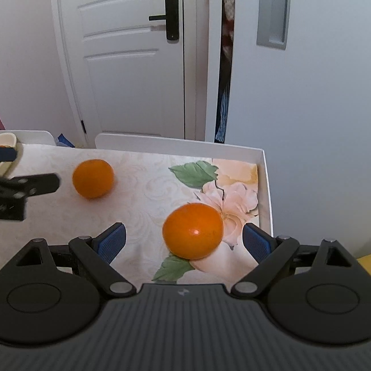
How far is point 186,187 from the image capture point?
0.294 metres

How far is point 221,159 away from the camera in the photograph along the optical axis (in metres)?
0.315

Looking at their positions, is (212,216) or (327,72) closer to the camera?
(212,216)

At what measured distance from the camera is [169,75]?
105.4cm

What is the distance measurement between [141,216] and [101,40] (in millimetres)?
1183

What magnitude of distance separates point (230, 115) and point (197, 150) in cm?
9.3

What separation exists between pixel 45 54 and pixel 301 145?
1391 mm

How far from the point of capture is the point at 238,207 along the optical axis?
0.267 meters

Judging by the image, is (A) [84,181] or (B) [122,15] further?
(B) [122,15]

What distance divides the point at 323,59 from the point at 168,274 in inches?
14.51

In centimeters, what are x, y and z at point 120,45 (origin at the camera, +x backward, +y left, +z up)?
(-96.2, 36.5, 78.0)

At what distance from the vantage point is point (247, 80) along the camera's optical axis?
0.293 meters

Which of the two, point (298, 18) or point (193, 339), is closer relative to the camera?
point (193, 339)

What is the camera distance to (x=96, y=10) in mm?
806

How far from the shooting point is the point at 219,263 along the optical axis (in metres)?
0.214

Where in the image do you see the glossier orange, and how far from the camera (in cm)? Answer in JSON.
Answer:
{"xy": [193, 229], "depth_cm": 19.2}

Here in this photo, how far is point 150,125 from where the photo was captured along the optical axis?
132.5cm

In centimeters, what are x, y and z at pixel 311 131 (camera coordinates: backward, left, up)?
(-32.7, -22.9, 9.5)
